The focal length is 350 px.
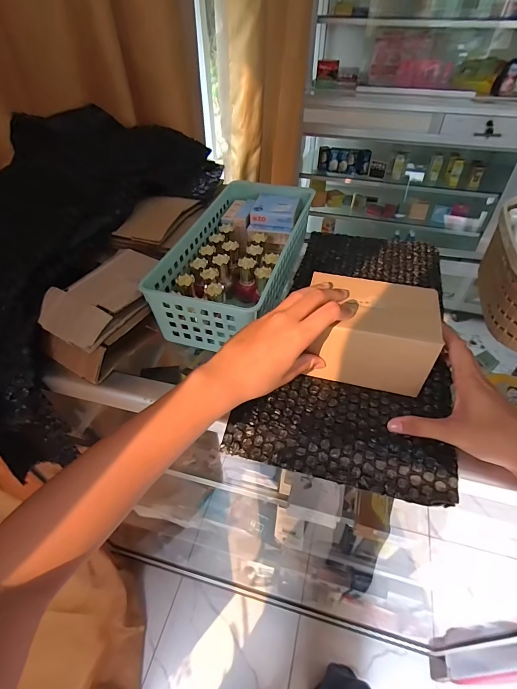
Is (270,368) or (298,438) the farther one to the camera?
(298,438)

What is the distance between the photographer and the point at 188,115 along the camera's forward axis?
26.98 inches

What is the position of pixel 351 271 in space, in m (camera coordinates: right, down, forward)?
(0.137, -0.108, 0.522)

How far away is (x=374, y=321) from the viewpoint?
33.5 centimetres

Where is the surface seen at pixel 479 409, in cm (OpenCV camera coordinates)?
(19.1, 5.6, 30.5)

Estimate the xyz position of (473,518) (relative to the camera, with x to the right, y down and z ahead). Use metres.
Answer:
(0.702, 0.567, 1.154)

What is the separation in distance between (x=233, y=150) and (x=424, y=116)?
848 mm

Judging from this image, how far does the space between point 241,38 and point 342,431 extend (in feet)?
3.418

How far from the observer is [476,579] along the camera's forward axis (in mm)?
1065

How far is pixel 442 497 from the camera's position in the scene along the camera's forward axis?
12.29 inches

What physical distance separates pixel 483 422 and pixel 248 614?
3.644ft

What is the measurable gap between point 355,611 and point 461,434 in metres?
0.898

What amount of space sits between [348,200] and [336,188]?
0.082m

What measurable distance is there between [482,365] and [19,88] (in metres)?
0.830

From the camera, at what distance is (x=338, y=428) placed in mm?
348

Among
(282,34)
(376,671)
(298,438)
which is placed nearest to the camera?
(298,438)

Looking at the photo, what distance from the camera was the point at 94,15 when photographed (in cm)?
49.9

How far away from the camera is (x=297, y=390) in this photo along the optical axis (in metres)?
0.381

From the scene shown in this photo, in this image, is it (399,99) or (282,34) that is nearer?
(282,34)

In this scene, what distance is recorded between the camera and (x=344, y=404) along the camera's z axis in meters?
0.367

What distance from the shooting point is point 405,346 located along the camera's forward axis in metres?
0.330

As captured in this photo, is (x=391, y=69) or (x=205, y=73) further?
(x=391, y=69)

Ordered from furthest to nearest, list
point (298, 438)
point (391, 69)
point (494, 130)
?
point (391, 69), point (494, 130), point (298, 438)
